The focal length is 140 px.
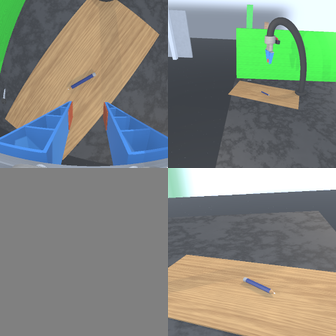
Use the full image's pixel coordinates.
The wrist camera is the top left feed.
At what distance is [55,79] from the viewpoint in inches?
15.59

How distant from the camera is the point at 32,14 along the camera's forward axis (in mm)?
371

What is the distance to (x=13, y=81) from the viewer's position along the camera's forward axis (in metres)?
0.401

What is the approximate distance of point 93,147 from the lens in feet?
1.409

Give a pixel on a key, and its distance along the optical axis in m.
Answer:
[3, 99], 0.406 m

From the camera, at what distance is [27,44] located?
15.14 inches

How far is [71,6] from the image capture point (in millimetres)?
367

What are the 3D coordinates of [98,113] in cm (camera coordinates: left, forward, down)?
(-4.3, 40.9, 8.9)

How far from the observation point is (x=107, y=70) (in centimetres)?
39.0

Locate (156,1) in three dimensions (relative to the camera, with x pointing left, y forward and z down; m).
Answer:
(-0.240, 0.358, -0.271)

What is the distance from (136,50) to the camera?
381 millimetres

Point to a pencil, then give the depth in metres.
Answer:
[82, 81], 0.386 metres
